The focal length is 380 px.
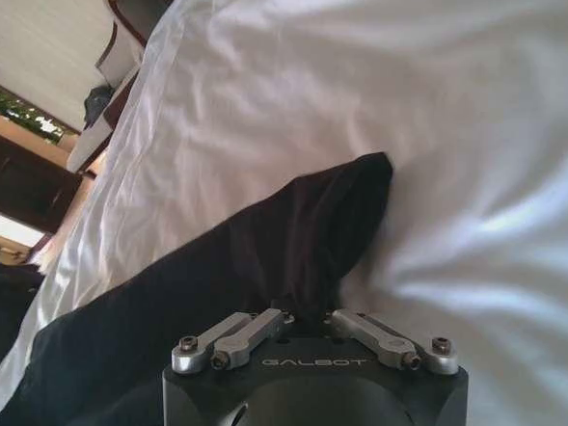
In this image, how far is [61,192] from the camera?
181.77 inches

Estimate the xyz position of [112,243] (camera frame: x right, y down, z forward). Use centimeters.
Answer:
(-25.8, 4.6, 56.3)

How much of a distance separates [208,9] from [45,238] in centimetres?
450.1

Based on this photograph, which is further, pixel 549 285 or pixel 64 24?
pixel 64 24

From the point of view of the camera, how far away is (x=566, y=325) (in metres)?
0.143

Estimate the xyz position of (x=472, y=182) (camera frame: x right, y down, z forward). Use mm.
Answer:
(97, -16, 194)

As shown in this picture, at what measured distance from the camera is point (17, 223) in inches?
164.21

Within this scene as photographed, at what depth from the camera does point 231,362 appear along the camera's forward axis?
0.118 metres

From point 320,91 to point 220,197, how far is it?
0.153 m

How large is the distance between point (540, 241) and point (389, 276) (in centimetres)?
7.5

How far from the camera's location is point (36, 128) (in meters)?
4.913

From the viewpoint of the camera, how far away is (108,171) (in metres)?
0.853

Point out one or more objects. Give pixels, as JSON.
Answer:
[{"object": "black fabric", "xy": [297, 246]}]

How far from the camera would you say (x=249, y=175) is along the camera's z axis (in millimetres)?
392

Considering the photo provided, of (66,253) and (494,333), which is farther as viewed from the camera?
(66,253)

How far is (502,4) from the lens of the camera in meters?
0.246

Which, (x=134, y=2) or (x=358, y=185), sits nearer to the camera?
(x=358, y=185)

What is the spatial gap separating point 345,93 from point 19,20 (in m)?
4.137
